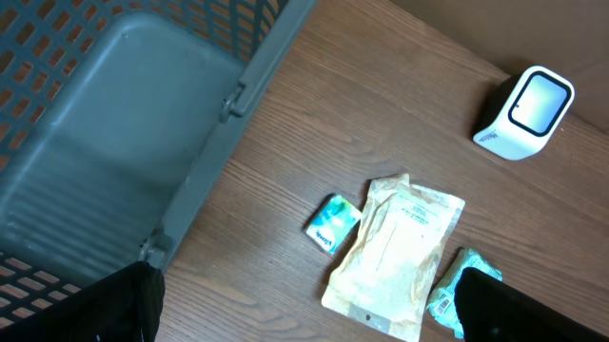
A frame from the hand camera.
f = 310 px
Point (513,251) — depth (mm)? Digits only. 505
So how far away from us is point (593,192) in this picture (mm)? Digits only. 542
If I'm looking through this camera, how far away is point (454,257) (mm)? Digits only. 488
